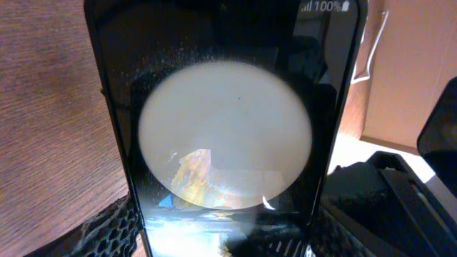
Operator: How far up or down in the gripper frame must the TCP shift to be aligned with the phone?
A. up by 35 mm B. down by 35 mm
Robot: A
